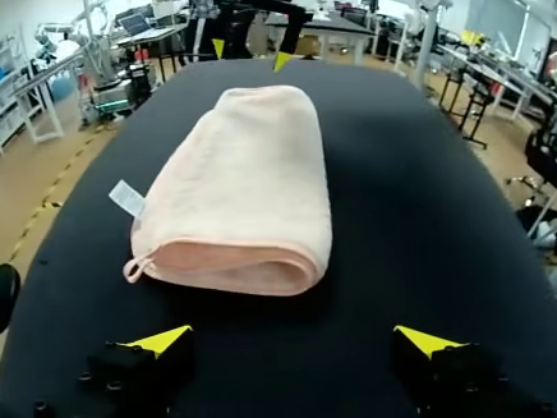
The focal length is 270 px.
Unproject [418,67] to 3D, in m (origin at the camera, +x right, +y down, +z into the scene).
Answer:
(1.268, -1.345, 2.019)

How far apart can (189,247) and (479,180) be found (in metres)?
0.432

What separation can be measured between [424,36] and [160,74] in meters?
2.746

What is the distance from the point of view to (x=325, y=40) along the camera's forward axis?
2729mm

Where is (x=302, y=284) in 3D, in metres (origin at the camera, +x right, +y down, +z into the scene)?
(0.019, 0.061, 0.211)

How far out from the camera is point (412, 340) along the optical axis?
8.4cm

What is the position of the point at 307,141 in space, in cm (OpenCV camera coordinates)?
(3.7, -8.8, 34.4)

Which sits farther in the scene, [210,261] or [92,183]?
[92,183]

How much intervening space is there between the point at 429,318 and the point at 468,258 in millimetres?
100

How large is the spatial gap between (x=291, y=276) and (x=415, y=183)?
234mm

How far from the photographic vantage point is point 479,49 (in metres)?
1.461

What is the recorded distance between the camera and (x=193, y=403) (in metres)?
0.159

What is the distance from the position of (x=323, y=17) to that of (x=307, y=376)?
2398mm

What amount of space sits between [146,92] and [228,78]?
206.5 centimetres

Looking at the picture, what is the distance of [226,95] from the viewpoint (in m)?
0.426

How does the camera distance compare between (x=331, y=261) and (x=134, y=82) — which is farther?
(x=134, y=82)

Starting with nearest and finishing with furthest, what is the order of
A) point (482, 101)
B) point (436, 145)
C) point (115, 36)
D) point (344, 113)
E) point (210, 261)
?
1. point (210, 261)
2. point (436, 145)
3. point (344, 113)
4. point (482, 101)
5. point (115, 36)

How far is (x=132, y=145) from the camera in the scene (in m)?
0.404

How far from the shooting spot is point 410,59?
9.156ft

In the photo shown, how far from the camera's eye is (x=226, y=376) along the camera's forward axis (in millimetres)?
176

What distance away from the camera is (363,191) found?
321 mm

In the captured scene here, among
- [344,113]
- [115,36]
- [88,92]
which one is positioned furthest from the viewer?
[88,92]

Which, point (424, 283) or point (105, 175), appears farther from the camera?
point (105, 175)
